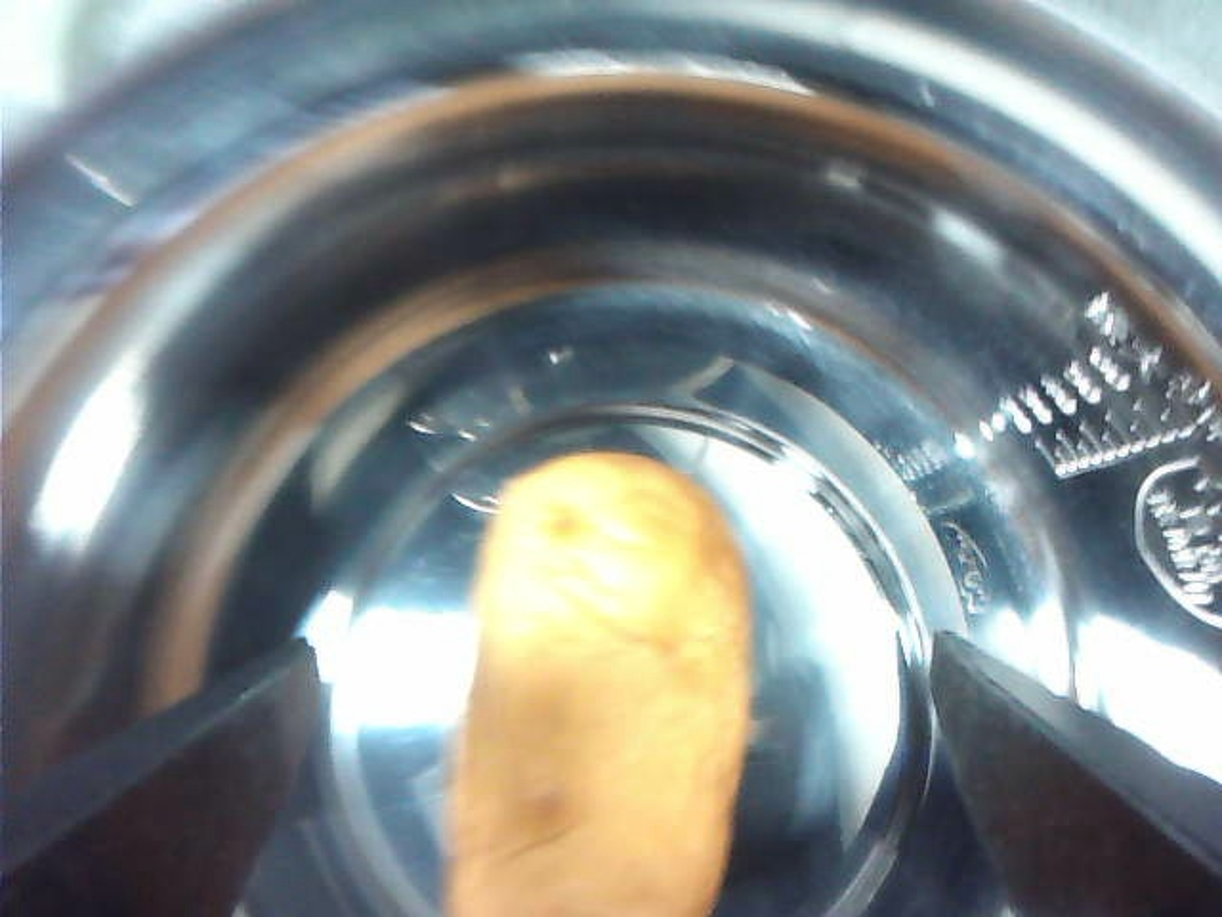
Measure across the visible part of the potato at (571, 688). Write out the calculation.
Actual size ≈ 4.4 cm
Opposite edges: (477, 677), (748, 710)
Apparent size = √((748 - 477)² + (710 - 677)²) = 273 px
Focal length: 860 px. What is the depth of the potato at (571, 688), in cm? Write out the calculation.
Distance from the camera = focal length × actual size / apparent size = 860 × 4.4 / 273 = 13.9 cm
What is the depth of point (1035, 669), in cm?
17.1
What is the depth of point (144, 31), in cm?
11.7
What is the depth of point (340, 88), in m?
0.12
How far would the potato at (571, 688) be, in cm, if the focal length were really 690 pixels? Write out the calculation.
Distance from the camera = focal length × actual size / apparent size = 690 × 4.4 / 273 = 11.1 cm
